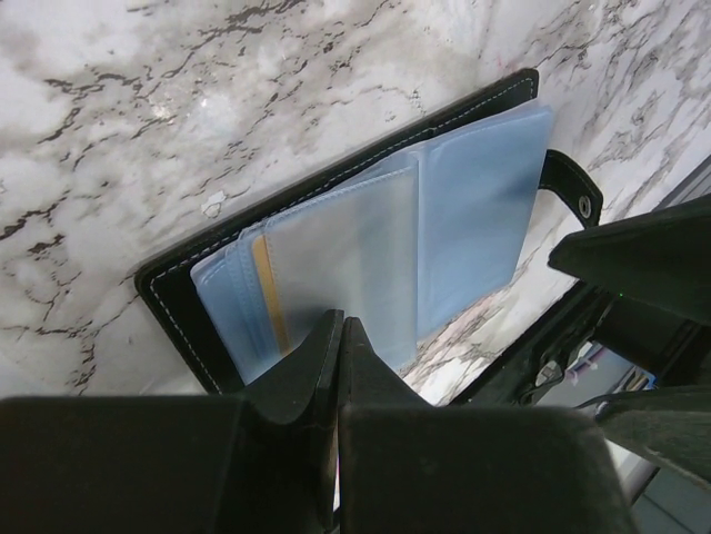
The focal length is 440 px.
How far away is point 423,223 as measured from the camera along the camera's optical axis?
0.160m

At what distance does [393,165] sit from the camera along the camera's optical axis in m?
0.139

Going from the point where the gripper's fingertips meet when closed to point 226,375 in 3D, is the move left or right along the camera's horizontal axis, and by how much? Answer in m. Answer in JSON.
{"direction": "left", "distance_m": 0.035}

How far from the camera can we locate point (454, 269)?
18.8cm

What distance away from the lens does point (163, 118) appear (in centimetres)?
9.5

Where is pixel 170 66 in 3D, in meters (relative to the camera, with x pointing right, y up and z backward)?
(-0.040, 0.044, -0.091)

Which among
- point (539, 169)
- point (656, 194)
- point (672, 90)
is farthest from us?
point (656, 194)

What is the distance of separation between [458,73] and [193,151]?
0.092 metres

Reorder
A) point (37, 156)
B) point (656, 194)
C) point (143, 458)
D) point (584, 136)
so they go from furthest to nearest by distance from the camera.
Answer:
point (656, 194) > point (584, 136) > point (37, 156) > point (143, 458)

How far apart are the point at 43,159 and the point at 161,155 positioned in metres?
0.022

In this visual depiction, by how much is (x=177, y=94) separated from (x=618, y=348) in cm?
39.6

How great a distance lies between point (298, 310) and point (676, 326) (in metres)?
0.340

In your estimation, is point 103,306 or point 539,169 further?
point 539,169

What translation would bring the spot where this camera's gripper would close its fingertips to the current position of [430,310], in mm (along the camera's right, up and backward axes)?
(38, 2, -45)

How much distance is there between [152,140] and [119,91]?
0.012 m

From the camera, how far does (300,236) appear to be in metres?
0.127

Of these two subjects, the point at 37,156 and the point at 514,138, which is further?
the point at 514,138

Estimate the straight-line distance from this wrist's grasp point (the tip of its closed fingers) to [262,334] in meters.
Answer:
0.027

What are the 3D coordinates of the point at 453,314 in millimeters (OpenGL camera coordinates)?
(46, -20, -210)

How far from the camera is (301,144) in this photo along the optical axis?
0.395 ft

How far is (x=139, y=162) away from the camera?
9.7 cm

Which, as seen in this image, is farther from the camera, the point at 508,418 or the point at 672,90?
the point at 672,90

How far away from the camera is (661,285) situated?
0.157 meters

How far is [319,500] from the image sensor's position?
0.234ft

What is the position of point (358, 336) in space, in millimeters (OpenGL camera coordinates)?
(0, -17, -118)

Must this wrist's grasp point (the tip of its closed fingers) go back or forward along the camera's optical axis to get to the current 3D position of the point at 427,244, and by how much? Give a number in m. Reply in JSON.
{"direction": "forward", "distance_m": 0.018}

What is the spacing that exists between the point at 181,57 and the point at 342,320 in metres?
0.082
